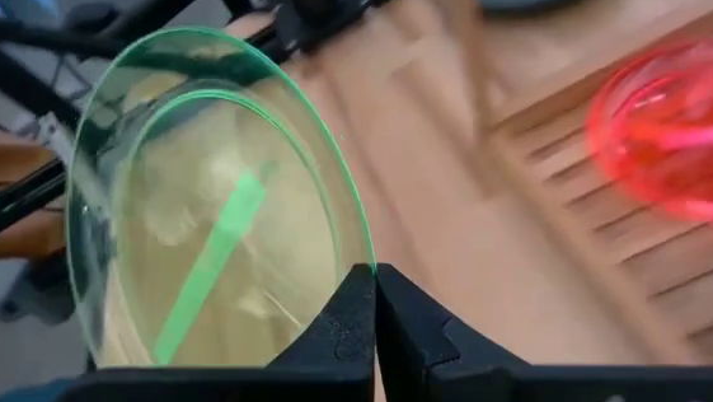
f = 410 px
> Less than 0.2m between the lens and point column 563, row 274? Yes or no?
No.
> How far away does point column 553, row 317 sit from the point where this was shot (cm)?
27.8cm from the camera.
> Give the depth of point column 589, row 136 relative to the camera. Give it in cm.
That's 32.9cm.
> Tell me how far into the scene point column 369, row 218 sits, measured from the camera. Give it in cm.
Point column 369, row 218 sits about 37.6cm away.
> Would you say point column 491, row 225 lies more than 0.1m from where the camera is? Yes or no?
Yes.
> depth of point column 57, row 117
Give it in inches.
Estimated at 20.5in.
